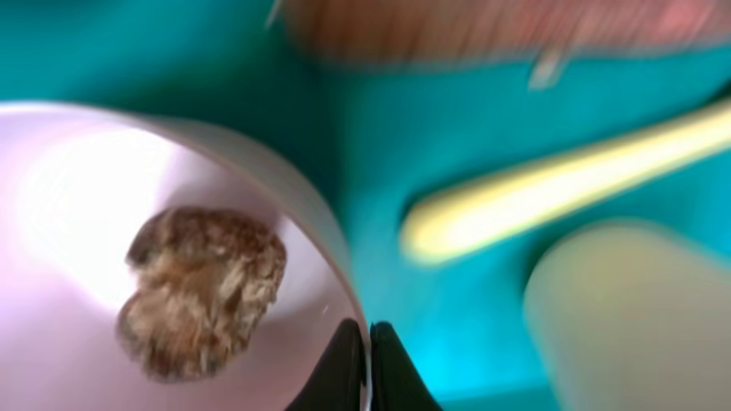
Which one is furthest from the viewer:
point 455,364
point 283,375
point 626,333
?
point 455,364

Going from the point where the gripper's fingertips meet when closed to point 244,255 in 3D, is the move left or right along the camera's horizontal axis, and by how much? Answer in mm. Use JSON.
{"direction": "left", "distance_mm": 38}

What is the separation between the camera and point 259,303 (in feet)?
0.404

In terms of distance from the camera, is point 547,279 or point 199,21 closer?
point 199,21

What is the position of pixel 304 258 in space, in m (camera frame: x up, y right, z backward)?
(-0.018, -0.022, -0.131)

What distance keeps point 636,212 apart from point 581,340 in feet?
0.183

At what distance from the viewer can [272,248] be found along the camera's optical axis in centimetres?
12.4

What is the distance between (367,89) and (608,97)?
2.90 inches

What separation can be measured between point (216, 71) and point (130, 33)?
0.96 inches

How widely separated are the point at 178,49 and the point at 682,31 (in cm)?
13.1

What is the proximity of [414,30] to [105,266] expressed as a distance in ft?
0.418

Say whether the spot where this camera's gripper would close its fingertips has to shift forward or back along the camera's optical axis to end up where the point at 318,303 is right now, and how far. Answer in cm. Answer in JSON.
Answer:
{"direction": "forward", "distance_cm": 4.1}

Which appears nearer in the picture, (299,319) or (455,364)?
(299,319)

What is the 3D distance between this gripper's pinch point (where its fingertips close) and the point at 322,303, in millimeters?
44

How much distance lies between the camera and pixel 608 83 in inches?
4.35

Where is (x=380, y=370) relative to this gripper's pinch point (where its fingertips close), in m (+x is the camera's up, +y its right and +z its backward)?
(0.004, 0.003, 0.028)

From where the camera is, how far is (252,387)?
0.136 meters

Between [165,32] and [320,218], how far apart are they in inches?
2.70

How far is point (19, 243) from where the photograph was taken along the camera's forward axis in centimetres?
11.6

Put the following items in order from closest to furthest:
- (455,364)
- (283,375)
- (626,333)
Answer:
(626,333), (283,375), (455,364)

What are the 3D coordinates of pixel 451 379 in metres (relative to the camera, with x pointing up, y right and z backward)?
(-0.078, 0.038, -0.166)

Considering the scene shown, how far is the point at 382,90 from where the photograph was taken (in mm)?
110

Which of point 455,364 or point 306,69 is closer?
point 306,69

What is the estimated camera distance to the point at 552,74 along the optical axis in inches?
4.27

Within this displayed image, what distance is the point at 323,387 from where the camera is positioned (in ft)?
0.200

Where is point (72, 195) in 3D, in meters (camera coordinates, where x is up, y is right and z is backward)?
(0.004, -0.093, -0.116)

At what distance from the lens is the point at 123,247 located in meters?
0.127
